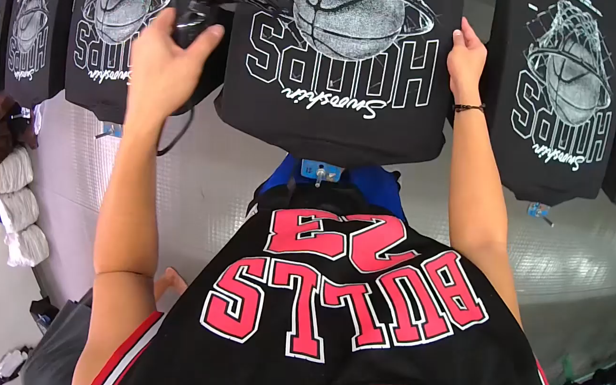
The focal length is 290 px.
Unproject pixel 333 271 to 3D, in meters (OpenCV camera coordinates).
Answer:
(0.025, 0.080, 0.286)

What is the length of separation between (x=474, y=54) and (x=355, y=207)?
33.8 cm

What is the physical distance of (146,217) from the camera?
0.955 ft

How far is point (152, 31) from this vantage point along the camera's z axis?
0.726ft

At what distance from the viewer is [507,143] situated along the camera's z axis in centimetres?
46.6

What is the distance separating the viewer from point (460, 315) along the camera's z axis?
213 mm

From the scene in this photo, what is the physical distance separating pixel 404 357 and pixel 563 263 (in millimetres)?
2206

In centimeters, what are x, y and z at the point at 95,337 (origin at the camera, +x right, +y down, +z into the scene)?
(-20.8, 15.0, 20.5)

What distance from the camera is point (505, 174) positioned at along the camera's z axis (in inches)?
19.35

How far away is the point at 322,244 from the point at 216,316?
0.143m

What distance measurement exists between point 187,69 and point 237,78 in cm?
27.3

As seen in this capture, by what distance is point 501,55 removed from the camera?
41.9cm

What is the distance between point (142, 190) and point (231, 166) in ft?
4.451

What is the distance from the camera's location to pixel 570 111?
0.412 m

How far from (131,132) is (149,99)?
37 millimetres

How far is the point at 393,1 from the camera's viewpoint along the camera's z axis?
1.318 ft

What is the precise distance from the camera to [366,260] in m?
0.328

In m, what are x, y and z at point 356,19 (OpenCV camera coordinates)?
(0.082, -0.289, 0.425)
